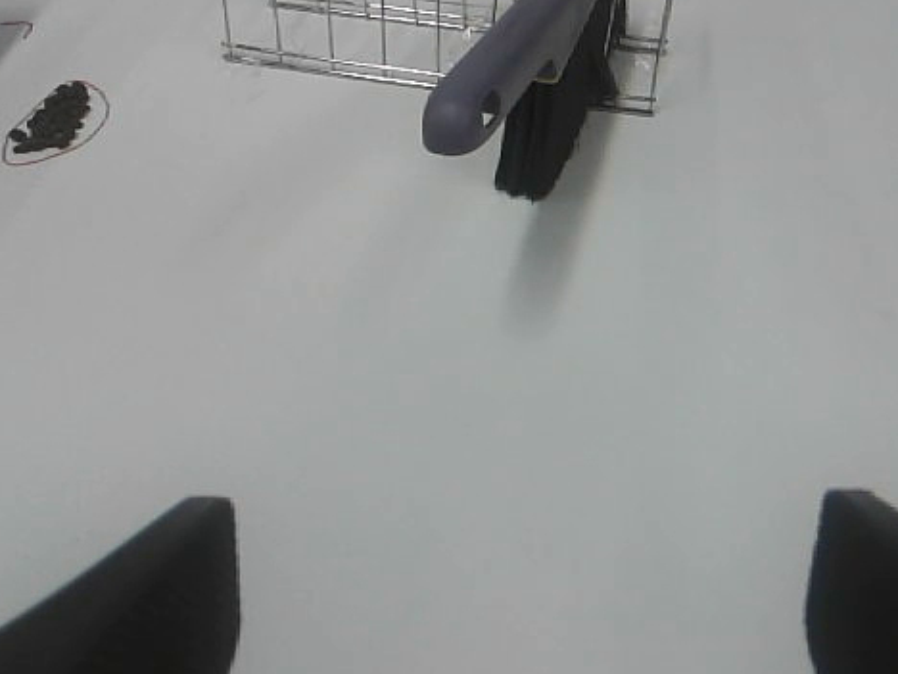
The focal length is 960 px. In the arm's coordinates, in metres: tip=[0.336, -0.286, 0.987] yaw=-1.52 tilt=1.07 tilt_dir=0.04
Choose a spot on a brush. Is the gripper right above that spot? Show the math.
Brush: at (524, 47)
Going straight down, the gripper lands: below the picture
Error right in the picture ≈ 0.011 m
Error up in the picture ≈ 0.332 m
Picture right, in the arm's axes = (cos(yaw), sin(yaw)) = (cos(-1.52), sin(-1.52)) = (0.051, -0.999)
Picture up, in the arm's axes = (-sin(yaw), cos(yaw)) = (0.999, 0.051)
Move = error right · picture right + error up · picture up = 0.011 · (0.051, -0.999) + 0.332 · (0.999, 0.051) = (0.332, 0.006) m
Target = tip + move = (0.336, -0.286) + (0.332, 0.006) = (0.668, -0.280) m
Distance to move = √(0.332² + 0.006²) = 0.332 m
Lined up (within 0.02 m)? 0.332 ≥ 0.02, so no
